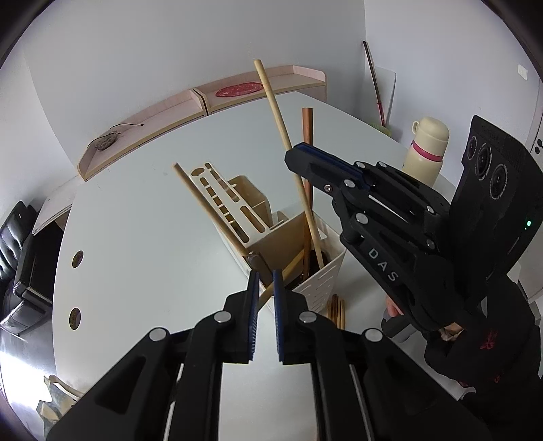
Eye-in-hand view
Guess how far the surface at (x=372, y=109) is from the lens. Give it in inches. 65.5 in
How far off is the surface at (x=279, y=48) from whoever took this picture in inches? 43.6 in
Which one is farther, camera-wise: the surface at (x=243, y=237) or the surface at (x=266, y=130)? the surface at (x=266, y=130)
Who's closer to the camera, the surface at (x=312, y=97) or the surface at (x=256, y=216)? the surface at (x=256, y=216)
